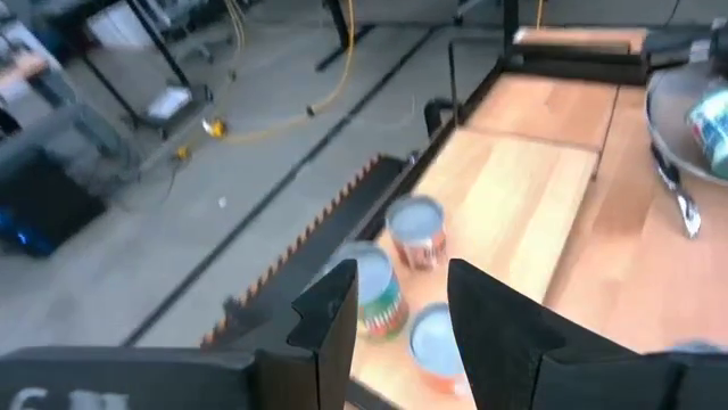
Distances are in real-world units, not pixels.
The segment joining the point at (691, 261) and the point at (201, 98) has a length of 339 cm.
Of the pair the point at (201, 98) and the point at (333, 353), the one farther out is the point at (201, 98).
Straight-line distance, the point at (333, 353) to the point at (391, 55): 300 cm.
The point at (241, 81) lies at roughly 320 cm from the camera.
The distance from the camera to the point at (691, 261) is 39 cm.
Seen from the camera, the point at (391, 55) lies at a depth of 281 cm.
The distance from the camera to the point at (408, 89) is 243 cm.
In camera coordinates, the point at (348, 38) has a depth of 303 cm.
